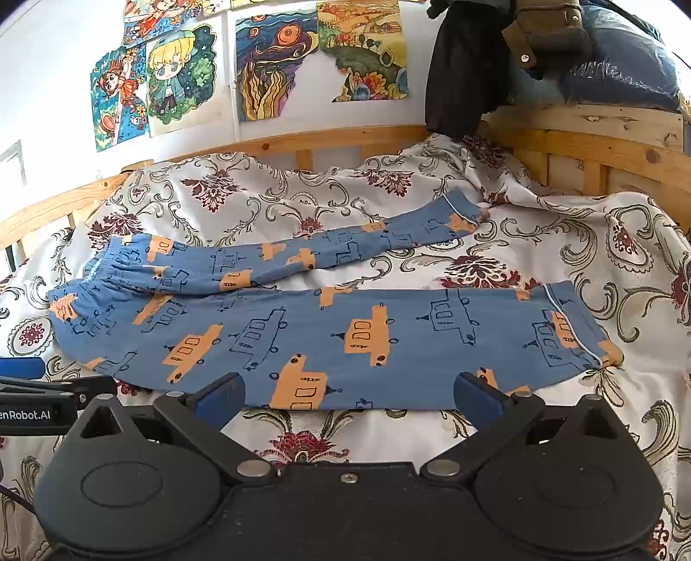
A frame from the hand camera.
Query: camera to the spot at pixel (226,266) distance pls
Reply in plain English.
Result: The camera is separated from the spot at pixel (226,266) by 49.3 cm.
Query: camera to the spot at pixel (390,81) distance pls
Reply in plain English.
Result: The camera is separated from the spot at pixel (390,81) by 83.2 cm.
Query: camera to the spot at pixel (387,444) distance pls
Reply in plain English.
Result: The camera is separated from the spot at pixel (387,444) by 19.8 cm.
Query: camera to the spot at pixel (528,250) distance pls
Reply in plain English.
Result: The camera is separated from the spot at pixel (528,250) by 39.3 cm.
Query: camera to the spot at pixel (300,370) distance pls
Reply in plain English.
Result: The camera is separated from the spot at pixel (300,370) by 26.9 cm.
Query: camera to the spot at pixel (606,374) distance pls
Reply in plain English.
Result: The camera is separated from the spot at pixel (606,374) by 18.8 cm.
